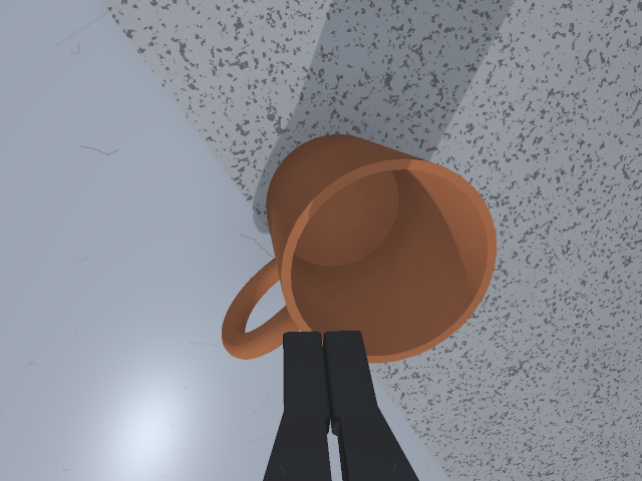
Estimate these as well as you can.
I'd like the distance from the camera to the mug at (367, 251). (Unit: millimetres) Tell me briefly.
From where the picture was taken, the mug at (367, 251) is about 207 mm away.

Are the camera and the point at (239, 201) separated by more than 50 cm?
No

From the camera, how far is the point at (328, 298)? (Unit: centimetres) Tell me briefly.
Seen from the camera, the point at (328, 298) lies at a depth of 16.9 cm.

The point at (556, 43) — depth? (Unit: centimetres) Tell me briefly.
The depth of the point at (556, 43) is 19.3 cm.

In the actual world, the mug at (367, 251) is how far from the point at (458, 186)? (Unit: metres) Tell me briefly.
From the mug at (367, 251) to the point at (458, 186) it is 0.092 m.

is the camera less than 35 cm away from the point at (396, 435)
Yes

